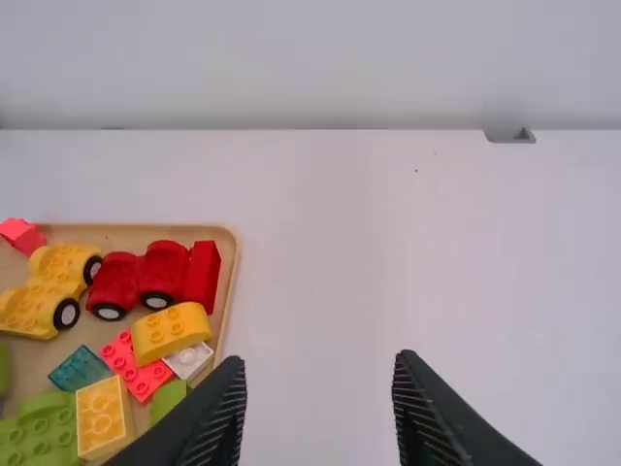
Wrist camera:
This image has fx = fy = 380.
- the arched yellow block at (172, 333) est. width (millimeters): 35
- lens-to-white block at (189, 360) distance (millimeters): 309
- depth to the translucent teal block at (81, 369) (millimeters): 291
